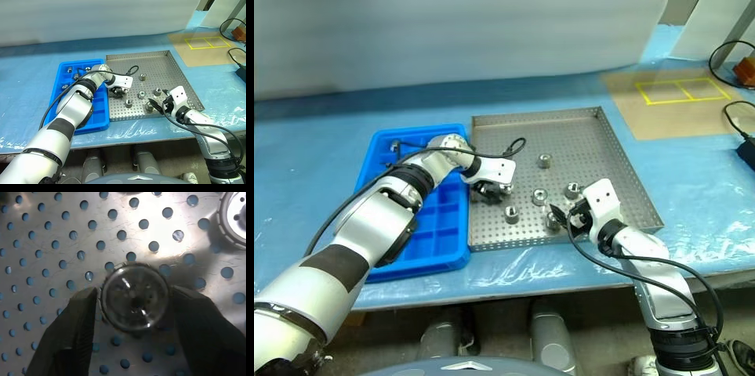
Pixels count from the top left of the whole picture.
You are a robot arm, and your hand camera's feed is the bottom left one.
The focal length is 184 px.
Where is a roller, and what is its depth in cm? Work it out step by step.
Location: (135, 297)
Endpoints: (117, 327), (150, 267)
Span in the image = sqrt((150 - 117)^2 + (327 - 267)^2) = 68 px
Real span ≈ 4.0 cm
Depth = focal length * real span / span in the image = 184 * 4.0 / 68 = 10.8 cm
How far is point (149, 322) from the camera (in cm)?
9.4
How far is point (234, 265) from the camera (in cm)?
10.1
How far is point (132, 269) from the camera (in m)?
0.106
